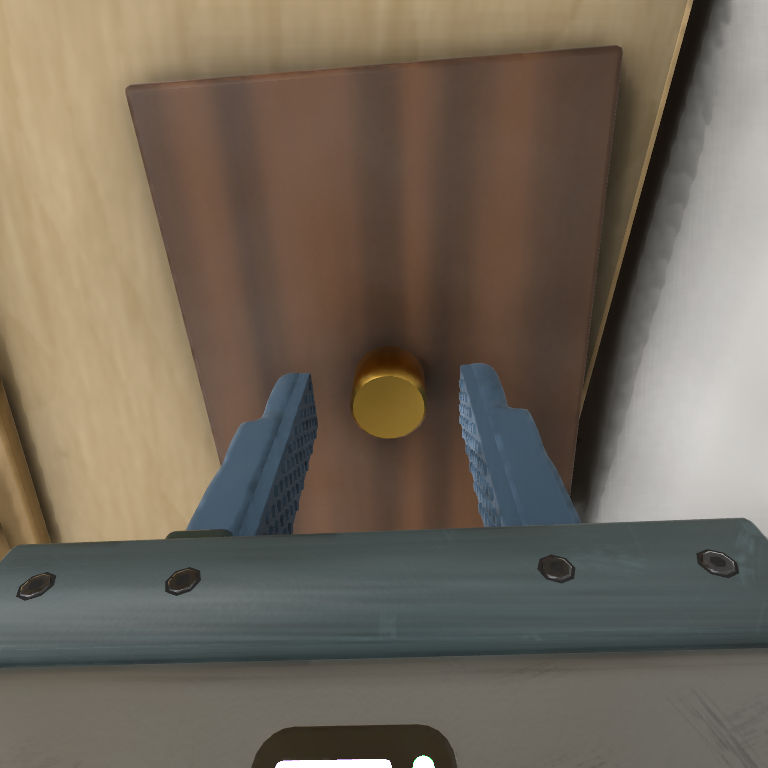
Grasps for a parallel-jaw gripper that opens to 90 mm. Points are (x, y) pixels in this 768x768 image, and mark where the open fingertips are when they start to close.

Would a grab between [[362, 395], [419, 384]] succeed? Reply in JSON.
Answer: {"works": false, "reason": "too_narrow"}

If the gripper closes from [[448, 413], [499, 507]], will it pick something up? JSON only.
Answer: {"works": false, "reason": "misses"}

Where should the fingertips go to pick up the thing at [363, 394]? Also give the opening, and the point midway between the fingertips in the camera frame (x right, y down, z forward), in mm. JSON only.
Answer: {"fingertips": [[320, 379], [457, 383]], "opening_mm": 46, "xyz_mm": [2, -1, 172]}

